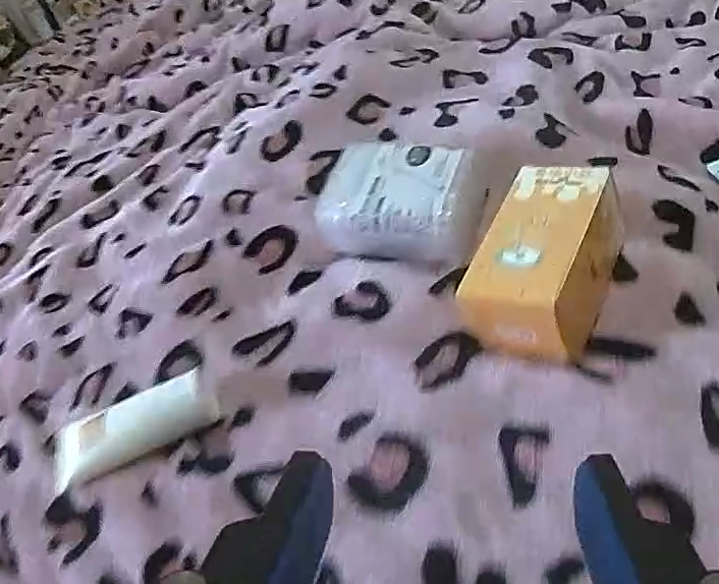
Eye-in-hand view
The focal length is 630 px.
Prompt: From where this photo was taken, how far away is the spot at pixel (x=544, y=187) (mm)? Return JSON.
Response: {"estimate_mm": 274}

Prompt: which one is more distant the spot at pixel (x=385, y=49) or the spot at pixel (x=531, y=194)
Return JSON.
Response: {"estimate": "spot at pixel (x=385, y=49)"}

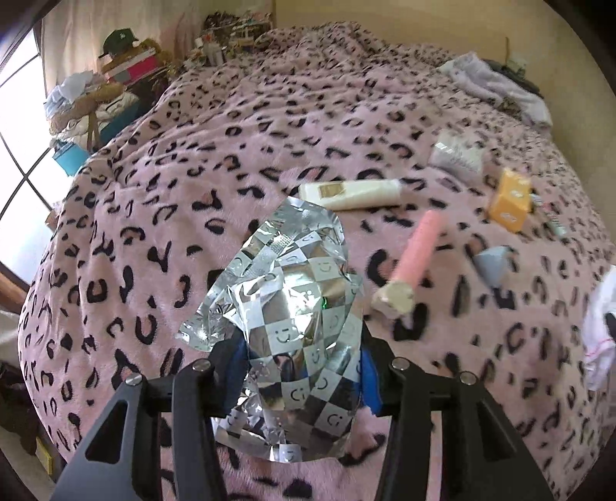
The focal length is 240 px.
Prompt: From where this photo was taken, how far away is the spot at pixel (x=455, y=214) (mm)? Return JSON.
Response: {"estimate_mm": 225}

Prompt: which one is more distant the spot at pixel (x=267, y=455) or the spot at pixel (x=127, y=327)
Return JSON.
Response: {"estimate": "spot at pixel (x=127, y=327)"}

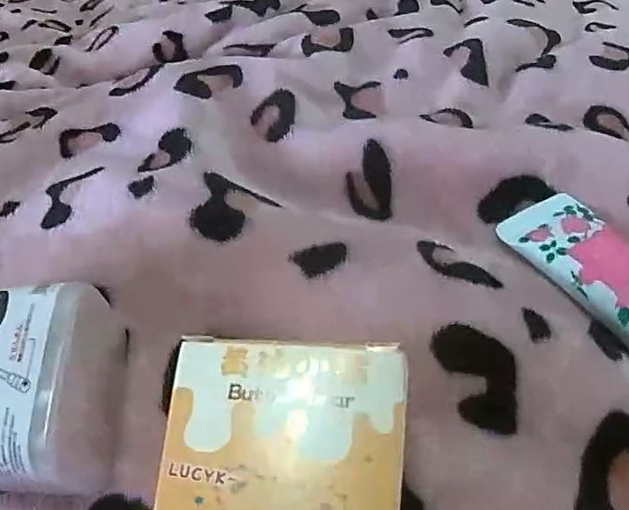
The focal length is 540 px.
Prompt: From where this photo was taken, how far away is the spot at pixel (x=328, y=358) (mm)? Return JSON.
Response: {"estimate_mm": 103}

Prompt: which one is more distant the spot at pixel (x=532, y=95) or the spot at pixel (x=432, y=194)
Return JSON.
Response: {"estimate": "spot at pixel (x=532, y=95)"}

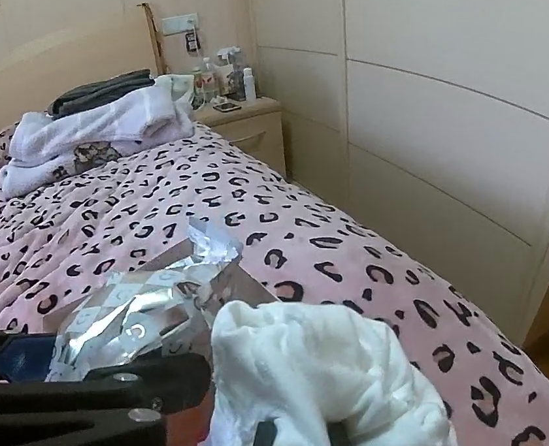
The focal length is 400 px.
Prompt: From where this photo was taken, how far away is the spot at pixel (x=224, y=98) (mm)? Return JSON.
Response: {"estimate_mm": 1795}

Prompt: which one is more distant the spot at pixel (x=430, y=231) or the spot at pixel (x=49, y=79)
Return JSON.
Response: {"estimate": "spot at pixel (x=49, y=79)"}

